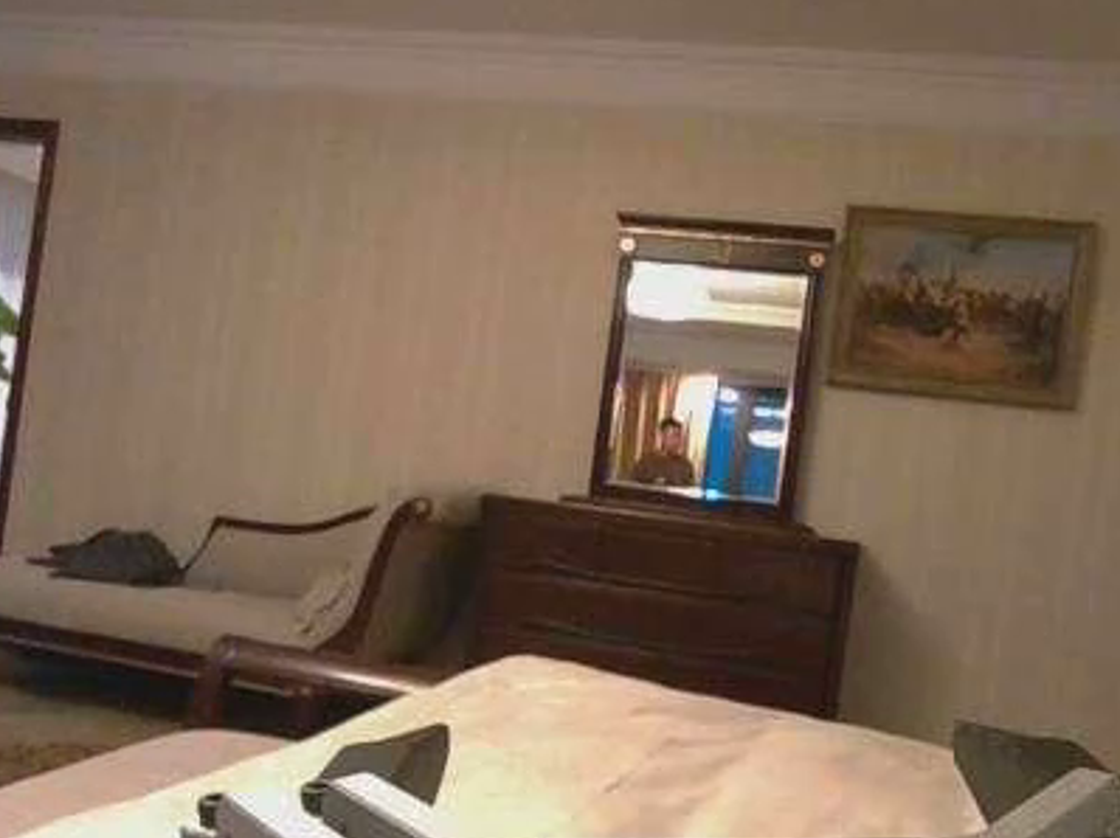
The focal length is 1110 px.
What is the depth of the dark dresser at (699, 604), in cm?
326.4
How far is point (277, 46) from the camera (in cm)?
399.8
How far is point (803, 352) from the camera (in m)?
3.595
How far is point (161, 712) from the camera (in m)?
3.536
